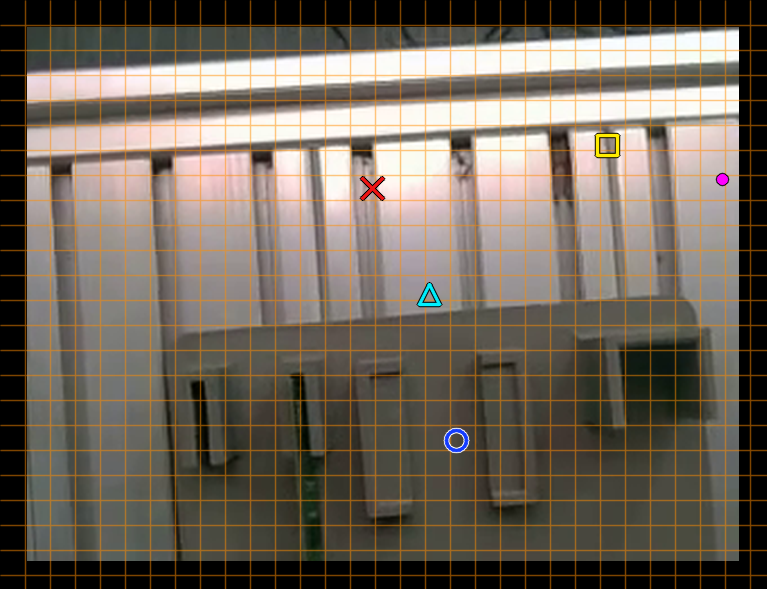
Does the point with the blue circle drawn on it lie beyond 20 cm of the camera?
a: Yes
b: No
a
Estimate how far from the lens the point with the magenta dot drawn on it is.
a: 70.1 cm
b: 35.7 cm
b
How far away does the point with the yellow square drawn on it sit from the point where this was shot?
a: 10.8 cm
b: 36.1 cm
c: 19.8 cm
b
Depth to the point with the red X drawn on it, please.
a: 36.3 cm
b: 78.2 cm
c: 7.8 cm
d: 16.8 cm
a
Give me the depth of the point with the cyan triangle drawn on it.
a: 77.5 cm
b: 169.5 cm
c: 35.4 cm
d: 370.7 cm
c
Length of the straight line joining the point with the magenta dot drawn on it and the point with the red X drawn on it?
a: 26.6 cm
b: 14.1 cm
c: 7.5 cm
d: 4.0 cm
b
